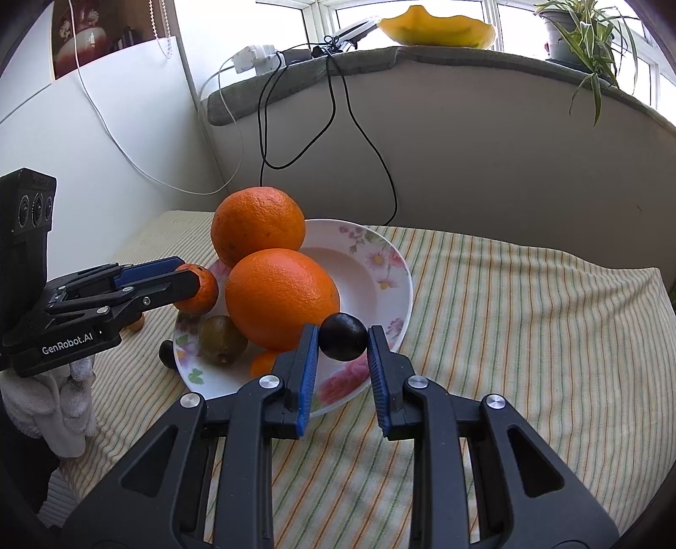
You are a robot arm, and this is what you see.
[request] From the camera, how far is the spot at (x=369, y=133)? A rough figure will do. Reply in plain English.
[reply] 0.38 m from the camera.
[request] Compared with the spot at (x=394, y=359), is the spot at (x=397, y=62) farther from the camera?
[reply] Yes.
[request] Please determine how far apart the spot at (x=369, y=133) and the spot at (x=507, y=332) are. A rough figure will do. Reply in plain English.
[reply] Looks like 0.35 m.
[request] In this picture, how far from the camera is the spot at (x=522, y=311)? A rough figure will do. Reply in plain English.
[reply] The spot at (x=522, y=311) sits about 0.16 m away.
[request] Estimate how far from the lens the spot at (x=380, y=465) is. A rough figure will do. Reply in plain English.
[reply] 0.11 m.
